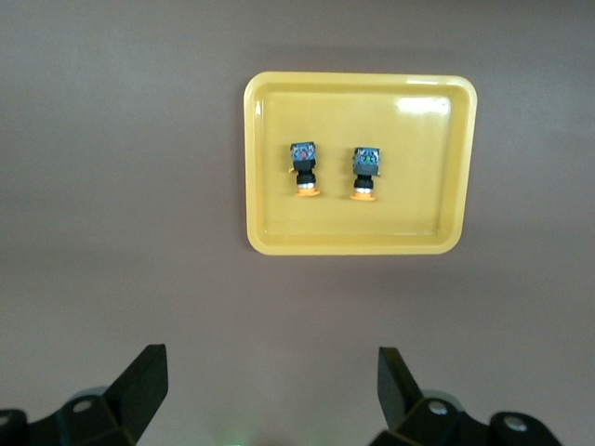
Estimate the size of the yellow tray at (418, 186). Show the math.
Physical size ~ 33.4 cm
Edges: (245, 163), (469, 163)
Size in the image = 469 - 245 = 224 px
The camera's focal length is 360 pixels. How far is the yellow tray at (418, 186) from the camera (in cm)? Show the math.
Depth = focal length * physical size / size in the image = 360 * 33.4 / 224 = 53.7 cm
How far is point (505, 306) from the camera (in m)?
0.621
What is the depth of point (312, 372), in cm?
63.4
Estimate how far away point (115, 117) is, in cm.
52.1
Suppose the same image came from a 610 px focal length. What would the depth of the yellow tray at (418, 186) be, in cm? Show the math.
Depth = focal length * physical size / size in the image = 610 * 33.4 / 224 = 91.0 cm
